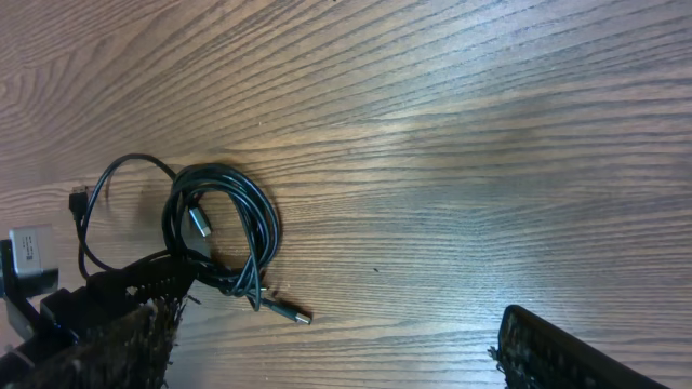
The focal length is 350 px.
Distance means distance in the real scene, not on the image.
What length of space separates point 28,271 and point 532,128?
1.128 feet

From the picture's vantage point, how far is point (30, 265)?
0.240m

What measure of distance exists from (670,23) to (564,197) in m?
0.101

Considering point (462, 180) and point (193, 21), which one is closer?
point (462, 180)

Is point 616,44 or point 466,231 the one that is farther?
point 466,231

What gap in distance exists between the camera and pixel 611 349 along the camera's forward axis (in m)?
0.229

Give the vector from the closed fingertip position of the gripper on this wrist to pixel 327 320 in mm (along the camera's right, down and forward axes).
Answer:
(-14, 80, 221)

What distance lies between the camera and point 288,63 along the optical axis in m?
0.260

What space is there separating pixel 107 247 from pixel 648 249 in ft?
1.660

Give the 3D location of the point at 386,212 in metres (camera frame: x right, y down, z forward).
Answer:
(0.033, 0.015, 0.264)

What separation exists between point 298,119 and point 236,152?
0.070m

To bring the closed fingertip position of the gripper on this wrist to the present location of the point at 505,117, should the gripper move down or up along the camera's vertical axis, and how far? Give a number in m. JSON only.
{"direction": "up", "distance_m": 0.081}

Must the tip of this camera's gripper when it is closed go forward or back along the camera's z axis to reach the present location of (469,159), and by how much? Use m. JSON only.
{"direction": "forward", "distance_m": 0.136}

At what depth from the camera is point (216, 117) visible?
29.9 centimetres

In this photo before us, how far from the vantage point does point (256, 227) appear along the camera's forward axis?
0.993ft

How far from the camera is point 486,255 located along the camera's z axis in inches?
9.61

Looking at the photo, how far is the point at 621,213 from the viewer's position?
206 mm

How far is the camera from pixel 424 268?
26.5 centimetres

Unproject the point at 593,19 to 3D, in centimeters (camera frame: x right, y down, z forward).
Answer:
(13.5, -9.3, 18.6)

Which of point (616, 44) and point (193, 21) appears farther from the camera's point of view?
point (193, 21)

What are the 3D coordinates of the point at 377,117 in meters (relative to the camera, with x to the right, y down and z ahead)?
(0.025, -0.053, 0.246)

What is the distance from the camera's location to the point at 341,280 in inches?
11.71

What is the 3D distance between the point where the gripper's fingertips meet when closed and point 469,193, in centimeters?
17.0

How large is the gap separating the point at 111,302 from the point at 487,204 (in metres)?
0.265

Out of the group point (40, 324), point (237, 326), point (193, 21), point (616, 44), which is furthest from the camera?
point (237, 326)

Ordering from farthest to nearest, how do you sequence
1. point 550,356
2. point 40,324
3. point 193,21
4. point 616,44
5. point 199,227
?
point 199,227, point 193,21, point 40,324, point 616,44, point 550,356

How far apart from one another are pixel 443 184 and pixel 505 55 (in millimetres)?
87
